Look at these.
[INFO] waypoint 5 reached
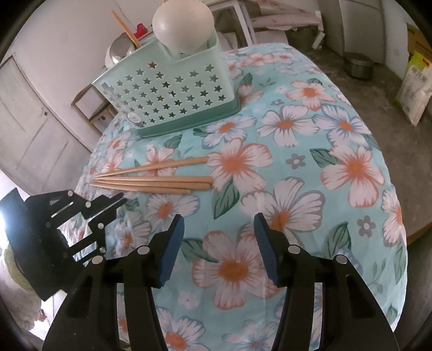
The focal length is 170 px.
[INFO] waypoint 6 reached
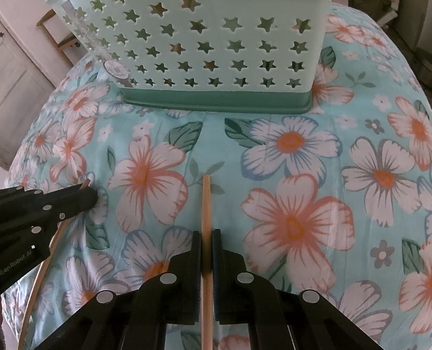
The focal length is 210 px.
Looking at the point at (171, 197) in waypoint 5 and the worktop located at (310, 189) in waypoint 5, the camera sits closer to the worktop located at (310, 189) in waypoint 5.
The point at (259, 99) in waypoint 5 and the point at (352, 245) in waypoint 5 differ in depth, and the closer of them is the point at (352, 245) in waypoint 5.
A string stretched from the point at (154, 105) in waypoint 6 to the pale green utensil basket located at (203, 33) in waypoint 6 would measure 85 millimeters.
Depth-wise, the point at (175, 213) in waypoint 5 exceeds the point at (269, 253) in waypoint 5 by 75 millimeters.
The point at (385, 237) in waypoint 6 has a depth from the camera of 90 millimeters.
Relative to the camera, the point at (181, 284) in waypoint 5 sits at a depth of 115 millimeters.
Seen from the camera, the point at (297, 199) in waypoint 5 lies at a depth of 122 millimeters.
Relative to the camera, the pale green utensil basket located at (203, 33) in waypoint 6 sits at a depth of 97 millimeters.
